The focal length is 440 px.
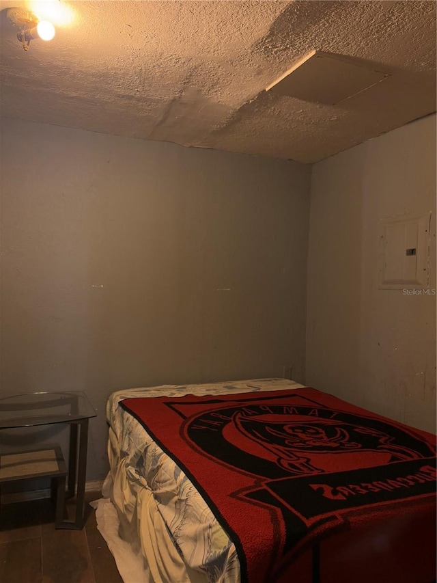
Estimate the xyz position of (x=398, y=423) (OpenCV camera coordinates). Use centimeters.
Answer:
(95, 70, 234)

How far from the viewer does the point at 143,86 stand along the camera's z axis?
2.15 m

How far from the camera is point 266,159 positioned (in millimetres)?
3271

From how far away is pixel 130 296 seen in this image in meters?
2.91

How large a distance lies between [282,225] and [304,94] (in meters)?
1.26

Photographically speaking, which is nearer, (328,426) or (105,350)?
(328,426)

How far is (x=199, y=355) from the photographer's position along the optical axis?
3.10 metres

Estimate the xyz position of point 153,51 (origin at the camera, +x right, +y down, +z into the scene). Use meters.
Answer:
(-0.27, -0.99, 1.83)

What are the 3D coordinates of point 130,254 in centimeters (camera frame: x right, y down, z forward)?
(-58, -24, 291)

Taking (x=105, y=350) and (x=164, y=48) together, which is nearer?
(x=164, y=48)

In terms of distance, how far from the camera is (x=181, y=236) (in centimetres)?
305

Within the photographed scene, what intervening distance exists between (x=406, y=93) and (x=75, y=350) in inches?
92.2

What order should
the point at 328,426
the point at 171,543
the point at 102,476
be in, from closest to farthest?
1. the point at 171,543
2. the point at 328,426
3. the point at 102,476

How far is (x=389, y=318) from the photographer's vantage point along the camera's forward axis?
2650 millimetres

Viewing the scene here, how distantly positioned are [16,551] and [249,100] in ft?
8.22

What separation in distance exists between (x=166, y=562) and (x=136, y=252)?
1848 mm

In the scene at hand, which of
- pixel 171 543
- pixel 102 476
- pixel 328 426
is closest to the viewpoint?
pixel 171 543

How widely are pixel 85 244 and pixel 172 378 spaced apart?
41.8 inches

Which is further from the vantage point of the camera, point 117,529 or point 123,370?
point 123,370

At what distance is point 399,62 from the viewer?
6.14 ft

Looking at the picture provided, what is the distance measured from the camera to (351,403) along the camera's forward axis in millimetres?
2926

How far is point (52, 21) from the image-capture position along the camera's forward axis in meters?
1.63

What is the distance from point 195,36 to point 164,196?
136 centimetres
